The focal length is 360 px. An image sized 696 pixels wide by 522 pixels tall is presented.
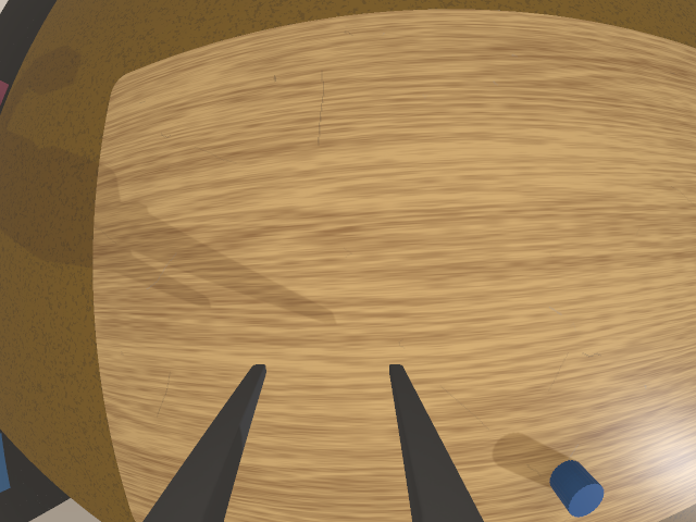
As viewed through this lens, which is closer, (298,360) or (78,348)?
(298,360)

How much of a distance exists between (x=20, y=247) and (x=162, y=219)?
0.591ft

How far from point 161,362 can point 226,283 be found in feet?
0.226

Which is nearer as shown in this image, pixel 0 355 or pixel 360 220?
pixel 360 220

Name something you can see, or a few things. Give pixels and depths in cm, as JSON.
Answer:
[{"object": "cap", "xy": [576, 488], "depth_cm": 12.8}]

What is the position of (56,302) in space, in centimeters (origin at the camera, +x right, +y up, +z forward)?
(-22.6, -3.2, 21.0)

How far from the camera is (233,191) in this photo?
0.190 meters

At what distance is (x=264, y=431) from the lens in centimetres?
18.0

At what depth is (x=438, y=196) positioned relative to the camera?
0.174 meters

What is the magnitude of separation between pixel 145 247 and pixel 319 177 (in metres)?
0.117

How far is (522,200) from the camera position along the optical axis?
0.168 meters

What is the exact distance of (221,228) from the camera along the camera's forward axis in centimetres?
19.0

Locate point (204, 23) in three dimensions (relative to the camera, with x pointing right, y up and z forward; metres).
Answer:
(-0.104, 0.173, 0.205)

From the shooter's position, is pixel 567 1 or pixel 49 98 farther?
pixel 49 98

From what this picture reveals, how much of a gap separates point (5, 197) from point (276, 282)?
31.0 cm

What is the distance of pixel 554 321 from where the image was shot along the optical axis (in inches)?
6.38

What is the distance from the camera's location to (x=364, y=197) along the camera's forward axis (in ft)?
0.589

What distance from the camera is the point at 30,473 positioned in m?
1.276
